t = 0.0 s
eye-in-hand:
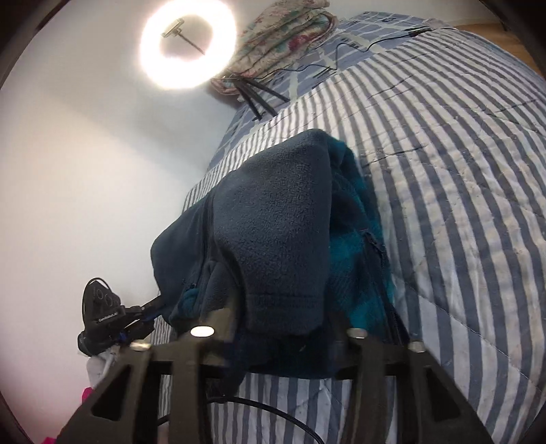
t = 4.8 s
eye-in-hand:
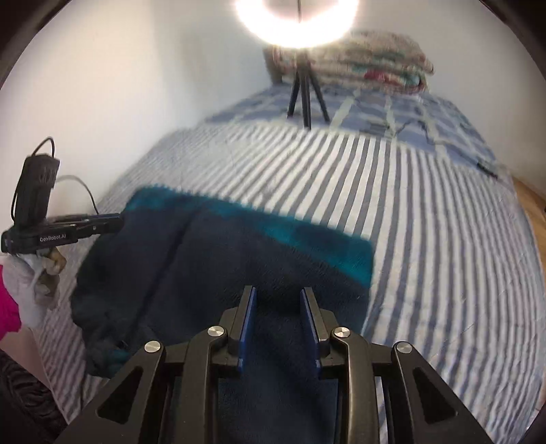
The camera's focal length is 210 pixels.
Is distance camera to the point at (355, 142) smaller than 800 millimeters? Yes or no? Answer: Yes.
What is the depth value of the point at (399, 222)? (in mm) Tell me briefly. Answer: The point at (399, 222) sits about 237 millimeters away.
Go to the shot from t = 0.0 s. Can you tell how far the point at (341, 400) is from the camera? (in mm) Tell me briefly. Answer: It's roughly 117 millimeters from the lens.
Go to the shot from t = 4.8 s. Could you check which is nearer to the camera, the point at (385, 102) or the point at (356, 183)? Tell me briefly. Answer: The point at (356, 183) is closer.
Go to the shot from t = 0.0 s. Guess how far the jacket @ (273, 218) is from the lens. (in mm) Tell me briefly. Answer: I'd say 105 millimeters.
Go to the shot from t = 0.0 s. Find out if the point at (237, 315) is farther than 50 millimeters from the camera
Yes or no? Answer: Yes.
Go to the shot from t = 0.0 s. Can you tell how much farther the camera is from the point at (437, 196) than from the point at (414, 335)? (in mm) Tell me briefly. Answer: It's 24 millimeters farther away.
